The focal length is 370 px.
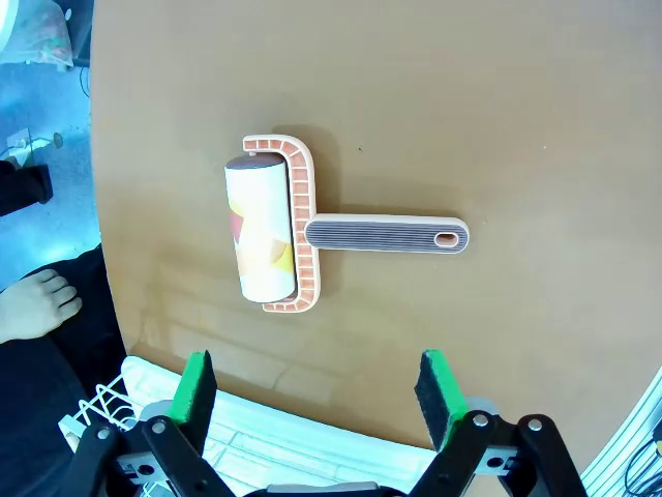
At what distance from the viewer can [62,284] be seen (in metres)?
0.503

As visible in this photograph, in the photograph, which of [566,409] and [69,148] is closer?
[566,409]

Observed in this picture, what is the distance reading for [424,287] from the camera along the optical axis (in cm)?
29.1

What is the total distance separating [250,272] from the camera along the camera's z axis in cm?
26.4

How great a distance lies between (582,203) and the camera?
22.8cm

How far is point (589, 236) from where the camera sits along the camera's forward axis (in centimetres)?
23.6

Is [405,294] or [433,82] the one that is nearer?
[433,82]

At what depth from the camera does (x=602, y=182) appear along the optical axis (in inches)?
8.56

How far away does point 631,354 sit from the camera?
0.263 meters

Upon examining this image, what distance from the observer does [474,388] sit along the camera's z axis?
32.2 cm

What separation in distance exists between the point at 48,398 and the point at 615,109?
75.7 centimetres

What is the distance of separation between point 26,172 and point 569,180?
1.819 meters

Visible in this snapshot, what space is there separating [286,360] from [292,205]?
0.177m

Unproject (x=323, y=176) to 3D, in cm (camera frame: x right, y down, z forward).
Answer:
(-0.6, -5.7, 26.7)

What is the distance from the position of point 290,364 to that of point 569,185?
296 millimetres

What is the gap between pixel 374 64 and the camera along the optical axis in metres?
0.228

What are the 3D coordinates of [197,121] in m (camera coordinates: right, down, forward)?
(-0.109, -0.109, 0.277)

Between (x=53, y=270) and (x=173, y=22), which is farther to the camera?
(x=53, y=270)

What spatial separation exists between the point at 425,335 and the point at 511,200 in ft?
0.444

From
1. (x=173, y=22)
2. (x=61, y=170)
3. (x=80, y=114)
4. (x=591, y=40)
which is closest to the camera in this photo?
(x=591, y=40)

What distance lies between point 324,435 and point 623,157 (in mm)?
369

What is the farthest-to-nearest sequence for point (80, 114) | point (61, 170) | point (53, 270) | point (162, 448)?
point (61, 170)
point (80, 114)
point (53, 270)
point (162, 448)

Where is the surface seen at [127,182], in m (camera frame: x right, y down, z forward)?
(-0.197, -0.070, 0.320)
